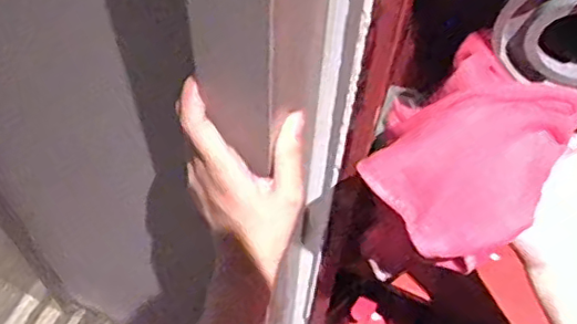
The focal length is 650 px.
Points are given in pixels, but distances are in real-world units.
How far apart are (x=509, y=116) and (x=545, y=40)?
50mm

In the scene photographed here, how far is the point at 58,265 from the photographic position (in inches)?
55.18

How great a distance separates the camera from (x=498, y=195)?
1.355 ft

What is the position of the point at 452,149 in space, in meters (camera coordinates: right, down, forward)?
(0.102, -0.007, 0.410)

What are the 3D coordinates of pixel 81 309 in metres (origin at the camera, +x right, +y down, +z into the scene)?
(-0.491, 0.349, 1.494)

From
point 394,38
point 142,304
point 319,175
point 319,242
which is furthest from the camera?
point 142,304

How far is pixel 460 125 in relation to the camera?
0.408 metres

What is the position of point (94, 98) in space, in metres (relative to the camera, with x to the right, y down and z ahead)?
(-0.355, -0.115, 1.170)

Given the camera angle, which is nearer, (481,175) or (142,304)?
(481,175)

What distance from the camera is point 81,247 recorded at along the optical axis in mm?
1380

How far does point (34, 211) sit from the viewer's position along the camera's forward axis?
1.330m

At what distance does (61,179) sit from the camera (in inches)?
50.72

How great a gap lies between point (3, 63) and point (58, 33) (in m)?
0.135

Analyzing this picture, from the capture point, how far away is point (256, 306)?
1.355 ft

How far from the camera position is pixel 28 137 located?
122.8 centimetres

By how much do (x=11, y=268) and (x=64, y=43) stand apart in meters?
0.773

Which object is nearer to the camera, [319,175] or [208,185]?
[208,185]

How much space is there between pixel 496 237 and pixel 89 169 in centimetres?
100.9

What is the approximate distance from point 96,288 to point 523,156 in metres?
1.209

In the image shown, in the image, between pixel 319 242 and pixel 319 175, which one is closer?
pixel 319 175

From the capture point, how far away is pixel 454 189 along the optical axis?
414 mm

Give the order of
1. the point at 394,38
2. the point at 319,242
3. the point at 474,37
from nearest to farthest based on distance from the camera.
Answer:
the point at 394,38, the point at 474,37, the point at 319,242
